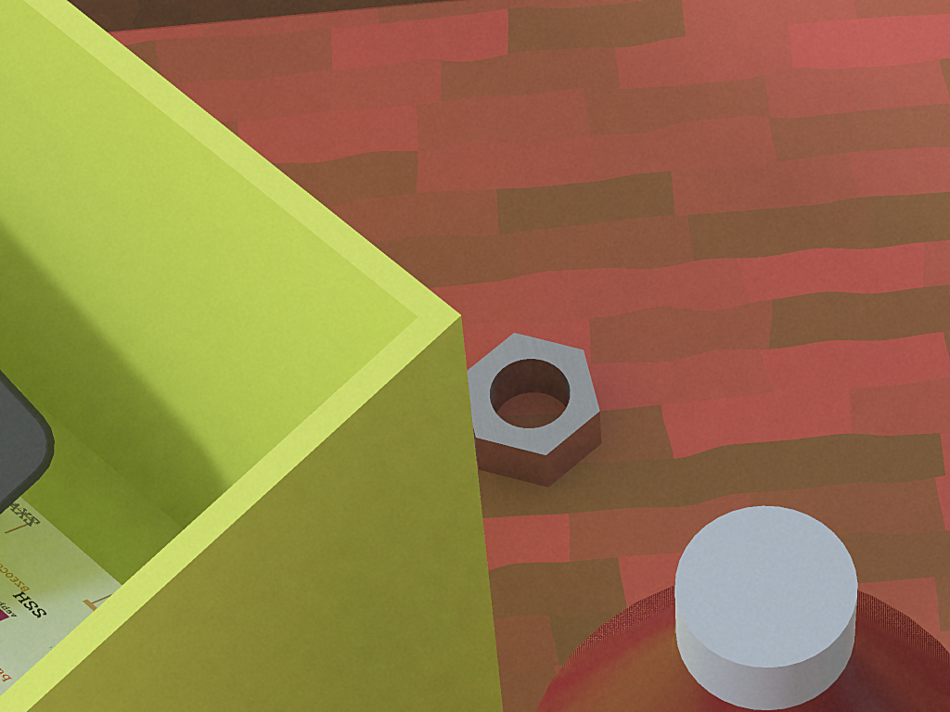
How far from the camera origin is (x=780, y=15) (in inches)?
43.69

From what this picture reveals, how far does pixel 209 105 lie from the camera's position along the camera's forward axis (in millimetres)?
1104

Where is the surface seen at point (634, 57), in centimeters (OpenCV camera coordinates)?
(4.3, -8.1, 110.5)

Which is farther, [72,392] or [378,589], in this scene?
[72,392]

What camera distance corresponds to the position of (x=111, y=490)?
1.041 meters

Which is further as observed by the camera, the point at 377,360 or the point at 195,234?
the point at 195,234

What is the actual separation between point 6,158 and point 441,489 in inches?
5.84

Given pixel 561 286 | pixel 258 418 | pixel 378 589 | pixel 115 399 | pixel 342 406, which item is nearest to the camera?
pixel 342 406

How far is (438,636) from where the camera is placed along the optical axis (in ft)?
2.962

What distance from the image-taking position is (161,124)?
2.764 ft

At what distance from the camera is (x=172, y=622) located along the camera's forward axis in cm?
79.3

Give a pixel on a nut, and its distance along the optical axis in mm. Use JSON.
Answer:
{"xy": [548, 441], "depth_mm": 1026}

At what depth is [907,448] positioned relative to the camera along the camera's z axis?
3.408 feet

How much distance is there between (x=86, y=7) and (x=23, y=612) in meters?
0.638

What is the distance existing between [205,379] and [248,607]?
0.427ft

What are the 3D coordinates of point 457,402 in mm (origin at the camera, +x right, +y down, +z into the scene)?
(-4, 10, 833)

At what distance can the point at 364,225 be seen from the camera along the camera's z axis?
1082 millimetres

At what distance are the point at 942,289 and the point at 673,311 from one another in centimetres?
7.0
